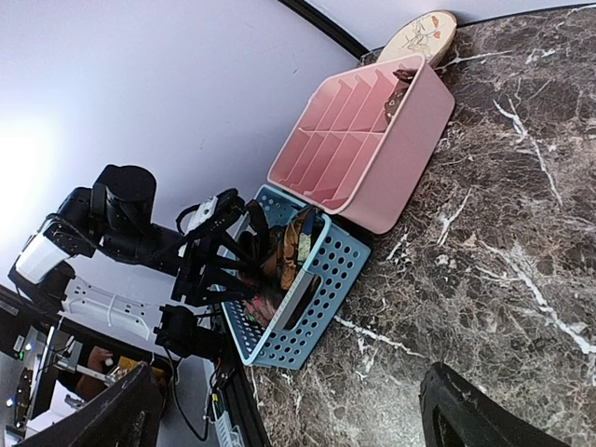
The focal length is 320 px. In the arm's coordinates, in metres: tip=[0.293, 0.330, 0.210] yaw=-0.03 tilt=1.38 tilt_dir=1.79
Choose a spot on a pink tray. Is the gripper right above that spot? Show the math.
Pink tray: at (377, 172)
Where the gripper would land: (500, 409)
Gap right in the picture: about -0.013 m
Gap up in the picture: about 0.250 m
Picture right, in the arm's axes = (cos(yaw), sin(yaw)) = (cos(-0.03), sin(-0.03)) = (1.000, -0.030)
Picture up, in the arm's axes = (-sin(yaw), cos(yaw)) = (0.030, 1.000)
Move = gap right * picture right + gap up * picture up = -0.013 * (1.000, -0.030) + 0.250 * (0.030, 1.000) = (-0.005, 0.250) m
New position = tip + move = (0.293, 0.330) + (-0.005, 0.250) = (0.288, 0.580) m
Distance to move = sqrt((-0.005)^2 + 0.250^2) = 0.250 m
Lined up (within 0.02 m)? 0.250 >= 0.02, so no
